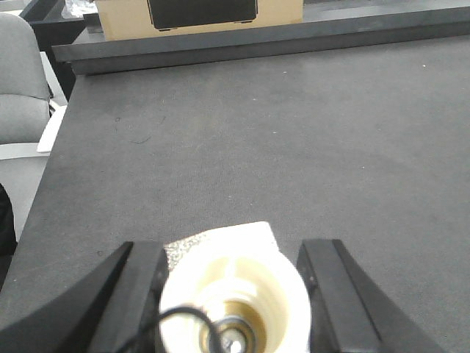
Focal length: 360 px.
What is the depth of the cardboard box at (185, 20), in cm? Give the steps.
Physical size ≈ 46.5 cm
Edge pixels: (100, 20), (301, 20)
Apparent size = 301 - 100 = 201 px
Depth = focal length · physical size / apparent size = 360 · 46.5 / 201 = 83.3 cm
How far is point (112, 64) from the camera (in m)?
0.863
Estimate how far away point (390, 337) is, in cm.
7.3
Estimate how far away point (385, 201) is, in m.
0.559
